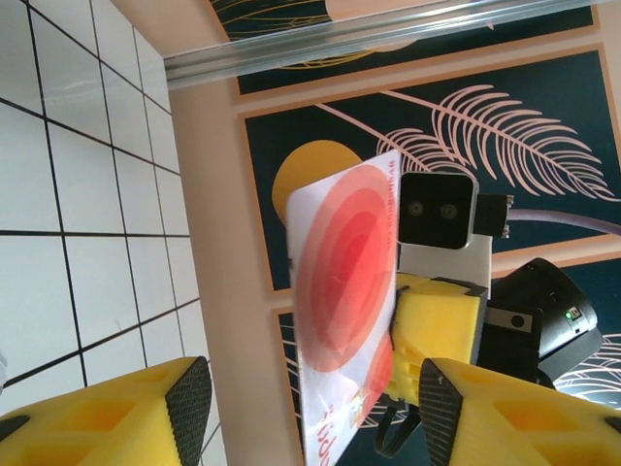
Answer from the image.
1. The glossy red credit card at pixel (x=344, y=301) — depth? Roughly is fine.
100 millimetres
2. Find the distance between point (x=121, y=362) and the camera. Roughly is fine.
376 millimetres
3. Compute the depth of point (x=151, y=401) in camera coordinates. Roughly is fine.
68 millimetres
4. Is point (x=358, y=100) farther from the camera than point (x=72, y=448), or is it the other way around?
Point (x=358, y=100)
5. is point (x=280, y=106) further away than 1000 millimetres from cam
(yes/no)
No
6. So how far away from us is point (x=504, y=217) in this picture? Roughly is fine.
205 millimetres
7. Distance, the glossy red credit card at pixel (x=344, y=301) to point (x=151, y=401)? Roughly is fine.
51 millimetres
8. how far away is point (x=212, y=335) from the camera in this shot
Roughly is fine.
660 millimetres
